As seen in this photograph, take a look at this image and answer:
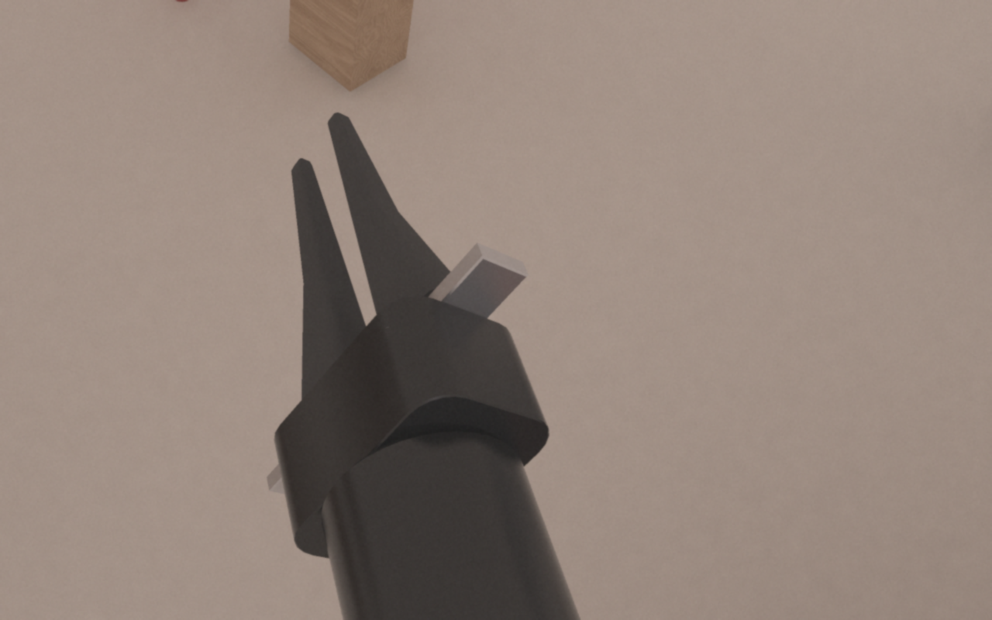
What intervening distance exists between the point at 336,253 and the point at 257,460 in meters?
0.971

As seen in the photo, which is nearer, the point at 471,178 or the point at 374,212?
the point at 374,212

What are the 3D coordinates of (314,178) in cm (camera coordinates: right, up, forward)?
(-6.1, 4.4, 39.9)

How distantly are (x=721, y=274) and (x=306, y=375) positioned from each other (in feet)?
4.172

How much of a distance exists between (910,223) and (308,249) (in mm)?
1461

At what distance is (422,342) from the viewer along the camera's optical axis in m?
0.292

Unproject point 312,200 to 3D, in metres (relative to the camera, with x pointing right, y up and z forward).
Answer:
(-0.060, 0.036, 0.389)

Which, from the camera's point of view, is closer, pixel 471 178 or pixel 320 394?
pixel 320 394

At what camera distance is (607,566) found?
4.265 ft

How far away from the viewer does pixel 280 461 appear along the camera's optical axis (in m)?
0.320

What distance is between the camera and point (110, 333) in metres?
1.366

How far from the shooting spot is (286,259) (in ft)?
4.815

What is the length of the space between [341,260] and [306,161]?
0.049 m

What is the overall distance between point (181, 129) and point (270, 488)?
1.298 m

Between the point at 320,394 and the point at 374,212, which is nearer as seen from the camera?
the point at 320,394

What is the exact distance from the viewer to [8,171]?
1476mm

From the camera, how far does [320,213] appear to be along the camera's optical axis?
386 millimetres

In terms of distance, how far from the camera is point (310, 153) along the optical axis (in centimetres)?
157.3

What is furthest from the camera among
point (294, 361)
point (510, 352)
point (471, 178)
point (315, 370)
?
point (471, 178)

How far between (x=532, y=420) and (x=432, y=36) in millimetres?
1512

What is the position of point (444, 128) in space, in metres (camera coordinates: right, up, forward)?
(-0.071, 0.252, 1.639)

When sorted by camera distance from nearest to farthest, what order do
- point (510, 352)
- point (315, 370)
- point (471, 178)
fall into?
point (510, 352)
point (315, 370)
point (471, 178)

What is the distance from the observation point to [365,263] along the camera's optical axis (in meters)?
0.343
